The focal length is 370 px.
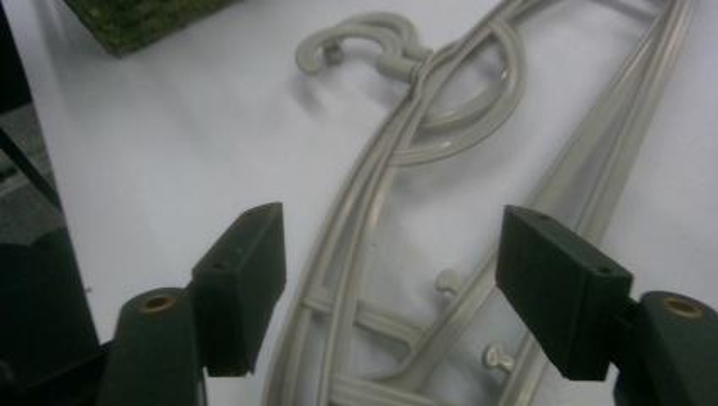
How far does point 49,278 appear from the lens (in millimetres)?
246

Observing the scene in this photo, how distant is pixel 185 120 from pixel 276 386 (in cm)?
18.1

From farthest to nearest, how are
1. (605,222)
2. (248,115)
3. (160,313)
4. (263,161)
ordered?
(248,115) > (263,161) > (605,222) > (160,313)

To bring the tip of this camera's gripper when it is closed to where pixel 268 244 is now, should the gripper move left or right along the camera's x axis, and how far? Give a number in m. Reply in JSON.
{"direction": "left", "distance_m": 0.030}

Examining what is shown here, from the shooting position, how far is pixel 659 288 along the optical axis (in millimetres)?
153

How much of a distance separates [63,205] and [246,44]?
0.163 metres

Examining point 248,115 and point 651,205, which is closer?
point 651,205

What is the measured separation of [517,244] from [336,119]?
15.7 centimetres

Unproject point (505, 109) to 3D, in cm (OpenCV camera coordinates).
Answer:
(8.2, -5.3, 20.6)

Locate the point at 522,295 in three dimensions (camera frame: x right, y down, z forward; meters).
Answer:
(0.040, 0.022, 0.089)

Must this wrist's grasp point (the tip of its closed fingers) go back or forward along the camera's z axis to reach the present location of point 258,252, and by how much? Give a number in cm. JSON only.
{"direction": "back", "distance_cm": 3.1}

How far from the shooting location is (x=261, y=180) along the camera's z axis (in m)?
0.209

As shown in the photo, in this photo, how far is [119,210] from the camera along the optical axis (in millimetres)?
211

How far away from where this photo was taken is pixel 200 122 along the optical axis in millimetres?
240

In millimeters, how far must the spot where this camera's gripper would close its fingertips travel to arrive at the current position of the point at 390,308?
65

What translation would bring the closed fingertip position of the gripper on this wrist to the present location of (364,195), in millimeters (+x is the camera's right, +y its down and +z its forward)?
(-6, -10, 74)

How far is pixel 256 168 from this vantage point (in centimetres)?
21.4

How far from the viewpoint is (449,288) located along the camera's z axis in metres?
0.155

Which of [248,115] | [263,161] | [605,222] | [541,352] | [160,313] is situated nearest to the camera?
[160,313]

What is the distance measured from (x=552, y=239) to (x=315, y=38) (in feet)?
0.738

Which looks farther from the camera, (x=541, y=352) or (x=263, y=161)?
(x=263, y=161)

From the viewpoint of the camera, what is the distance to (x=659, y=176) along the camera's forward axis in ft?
0.589

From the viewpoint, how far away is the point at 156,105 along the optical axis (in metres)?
0.253

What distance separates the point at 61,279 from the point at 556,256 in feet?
0.975

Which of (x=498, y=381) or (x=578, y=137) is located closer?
(x=498, y=381)

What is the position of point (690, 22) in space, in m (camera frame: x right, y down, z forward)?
(0.208, -0.113, 0.231)

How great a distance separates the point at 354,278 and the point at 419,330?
1.33 inches
